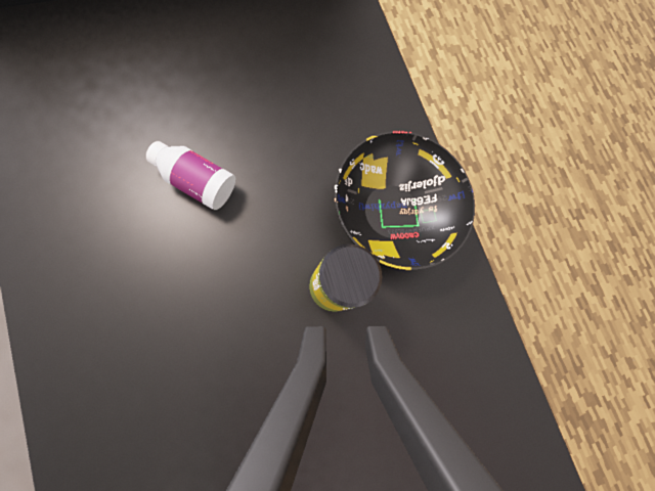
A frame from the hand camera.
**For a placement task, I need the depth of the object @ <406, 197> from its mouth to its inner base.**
58 mm

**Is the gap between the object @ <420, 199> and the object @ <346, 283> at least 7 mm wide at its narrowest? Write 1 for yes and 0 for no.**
1

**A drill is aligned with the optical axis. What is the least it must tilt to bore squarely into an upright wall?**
75°

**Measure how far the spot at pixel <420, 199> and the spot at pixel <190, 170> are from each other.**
316 mm

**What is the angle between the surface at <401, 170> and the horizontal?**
38°

